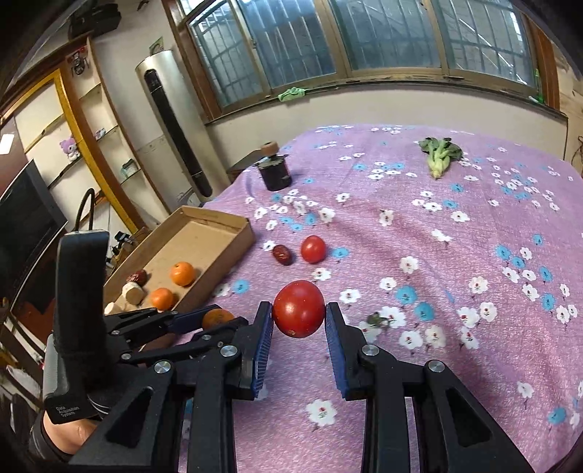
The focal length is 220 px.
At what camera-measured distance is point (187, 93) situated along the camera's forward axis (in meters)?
1.412

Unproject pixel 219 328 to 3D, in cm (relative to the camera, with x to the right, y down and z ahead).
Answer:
(-6.1, 6.1, 16.1)

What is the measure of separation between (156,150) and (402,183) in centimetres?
217.1

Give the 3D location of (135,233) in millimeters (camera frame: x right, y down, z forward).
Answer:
(-1520, -160, 1693)

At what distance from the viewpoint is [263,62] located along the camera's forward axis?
127.9 cm

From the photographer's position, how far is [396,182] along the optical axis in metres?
0.339

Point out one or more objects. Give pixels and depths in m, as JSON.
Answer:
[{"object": "red tomato", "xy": [299, 308], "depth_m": 0.111}, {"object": "wall", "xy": [328, 109], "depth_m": 1.209}]

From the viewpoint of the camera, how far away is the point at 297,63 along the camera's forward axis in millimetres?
1235

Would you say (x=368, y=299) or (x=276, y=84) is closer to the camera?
(x=368, y=299)

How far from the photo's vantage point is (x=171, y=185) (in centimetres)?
189.2

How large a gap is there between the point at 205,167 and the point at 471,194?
1981 mm

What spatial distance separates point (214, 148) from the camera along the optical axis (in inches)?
78.91

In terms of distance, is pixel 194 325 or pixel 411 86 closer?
pixel 194 325

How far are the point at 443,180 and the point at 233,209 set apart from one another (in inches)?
15.40

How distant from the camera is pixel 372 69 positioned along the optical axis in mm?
967

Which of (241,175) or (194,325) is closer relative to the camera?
(194,325)

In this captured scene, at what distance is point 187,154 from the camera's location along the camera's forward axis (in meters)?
1.628

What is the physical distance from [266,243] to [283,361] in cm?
17.7
